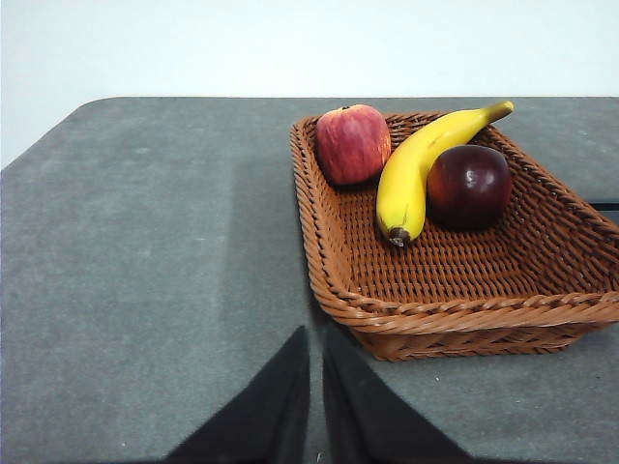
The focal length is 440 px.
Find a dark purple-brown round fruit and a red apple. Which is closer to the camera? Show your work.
Dark purple-brown round fruit: pixel (470, 186), depth ≈ 33.3 cm
Red apple: pixel (354, 143), depth ≈ 38.1 cm
Compare the depths: 33.3 < 38.1
Answer: dark purple-brown round fruit
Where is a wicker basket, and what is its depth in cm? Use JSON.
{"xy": [454, 290], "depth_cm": 30.4}
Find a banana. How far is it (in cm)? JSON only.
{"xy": [415, 169], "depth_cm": 36.9}
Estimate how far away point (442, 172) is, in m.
0.348
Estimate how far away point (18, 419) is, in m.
0.225
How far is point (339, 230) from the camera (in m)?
0.357
